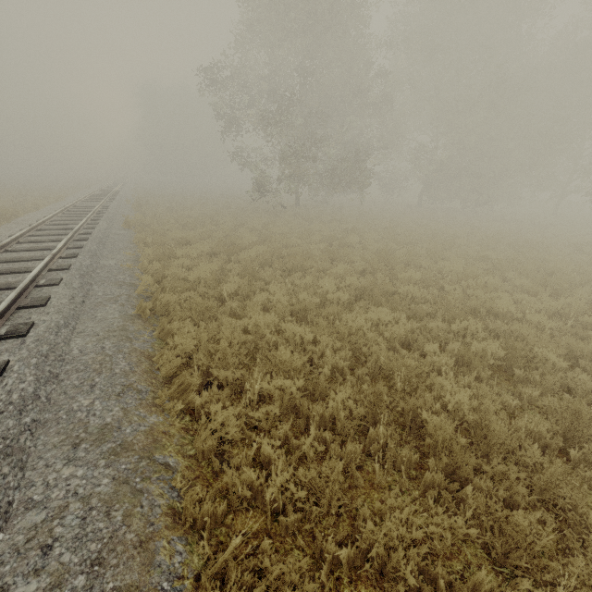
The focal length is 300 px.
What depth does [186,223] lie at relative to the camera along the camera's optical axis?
1638cm

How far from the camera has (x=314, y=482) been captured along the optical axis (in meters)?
3.01

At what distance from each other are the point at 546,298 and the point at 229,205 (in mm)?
21657

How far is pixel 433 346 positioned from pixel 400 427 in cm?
192

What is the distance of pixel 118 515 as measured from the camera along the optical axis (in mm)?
2529

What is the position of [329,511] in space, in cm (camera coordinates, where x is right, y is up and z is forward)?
(35, -222, 305)

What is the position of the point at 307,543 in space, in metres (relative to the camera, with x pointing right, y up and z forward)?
(0.11, -2.38, 2.84)

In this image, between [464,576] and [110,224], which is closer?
[464,576]

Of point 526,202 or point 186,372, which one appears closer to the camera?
point 186,372

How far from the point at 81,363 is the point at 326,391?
3.67 metres

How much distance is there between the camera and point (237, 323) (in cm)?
624

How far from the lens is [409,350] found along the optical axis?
20.2 ft

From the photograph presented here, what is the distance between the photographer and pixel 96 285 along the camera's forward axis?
7.23 meters

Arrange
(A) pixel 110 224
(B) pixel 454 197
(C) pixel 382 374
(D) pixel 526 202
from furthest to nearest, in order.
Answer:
(D) pixel 526 202, (B) pixel 454 197, (A) pixel 110 224, (C) pixel 382 374

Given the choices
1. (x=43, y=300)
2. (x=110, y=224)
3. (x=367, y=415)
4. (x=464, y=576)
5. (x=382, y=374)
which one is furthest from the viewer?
(x=110, y=224)

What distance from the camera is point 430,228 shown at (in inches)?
716

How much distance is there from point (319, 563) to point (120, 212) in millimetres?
21113

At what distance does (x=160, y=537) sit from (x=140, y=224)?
53.2 feet

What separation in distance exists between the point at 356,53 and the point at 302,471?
2746 cm

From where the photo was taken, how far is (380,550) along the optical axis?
2.53m

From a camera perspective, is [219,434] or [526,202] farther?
[526,202]

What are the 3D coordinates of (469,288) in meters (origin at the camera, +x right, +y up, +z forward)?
(4.90, 0.22, 8.37)
